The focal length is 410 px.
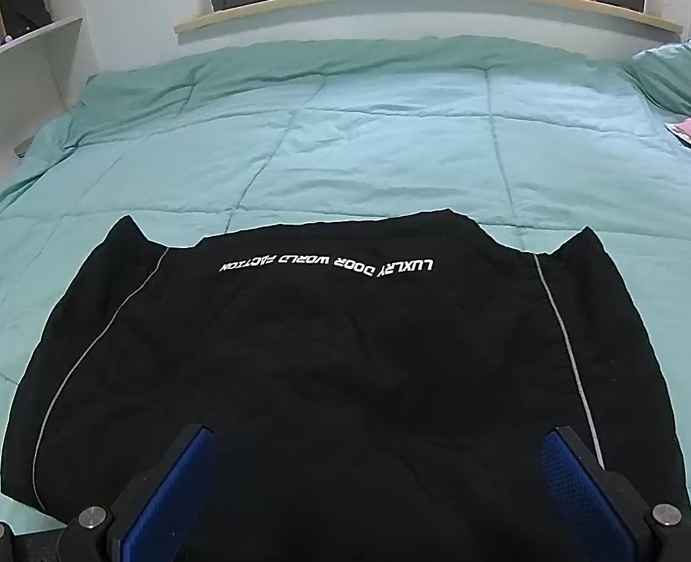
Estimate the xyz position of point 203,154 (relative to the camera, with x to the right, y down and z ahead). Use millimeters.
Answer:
(-252, -224, 674)

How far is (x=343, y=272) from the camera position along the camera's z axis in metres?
0.282

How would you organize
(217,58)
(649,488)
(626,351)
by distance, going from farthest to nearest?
1. (217,58)
2. (626,351)
3. (649,488)

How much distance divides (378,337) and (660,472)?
7.67 inches

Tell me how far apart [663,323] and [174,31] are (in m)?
1.249

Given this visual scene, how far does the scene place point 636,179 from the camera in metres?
0.474

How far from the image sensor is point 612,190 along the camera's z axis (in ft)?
1.526

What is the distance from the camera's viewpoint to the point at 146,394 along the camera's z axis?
10.25 inches

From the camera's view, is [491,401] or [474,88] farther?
[474,88]

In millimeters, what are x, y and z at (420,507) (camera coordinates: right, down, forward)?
(38, 118, 189)

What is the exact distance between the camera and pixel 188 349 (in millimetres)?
281

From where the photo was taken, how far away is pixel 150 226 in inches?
20.93

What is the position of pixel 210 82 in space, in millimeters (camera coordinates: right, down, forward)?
(-344, -500, 908)

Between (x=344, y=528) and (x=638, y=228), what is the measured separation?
46.5 centimetres

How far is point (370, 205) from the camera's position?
49.7 centimetres

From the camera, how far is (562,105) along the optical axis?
65.3 centimetres

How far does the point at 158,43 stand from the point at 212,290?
3.458 ft

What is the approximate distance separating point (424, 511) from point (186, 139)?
773mm

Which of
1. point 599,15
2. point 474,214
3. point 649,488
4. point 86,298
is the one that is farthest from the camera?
point 599,15

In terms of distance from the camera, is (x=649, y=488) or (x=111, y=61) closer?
(x=649, y=488)

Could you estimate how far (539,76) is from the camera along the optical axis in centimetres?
74.3

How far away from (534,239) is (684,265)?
189 mm

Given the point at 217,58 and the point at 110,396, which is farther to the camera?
the point at 217,58
